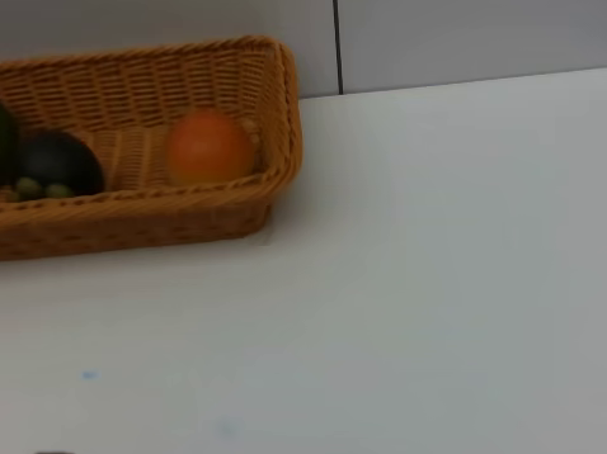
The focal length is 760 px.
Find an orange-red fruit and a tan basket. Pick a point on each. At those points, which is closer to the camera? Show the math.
Orange-red fruit: pixel (211, 150), depth ≈ 54.1 cm
Tan basket: pixel (117, 99), depth ≈ 62.9 cm
Comparison: 54.1 < 62.9
Closer: orange-red fruit
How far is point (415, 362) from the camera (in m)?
0.47
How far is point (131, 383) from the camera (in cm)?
47.1
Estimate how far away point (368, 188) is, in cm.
58.7
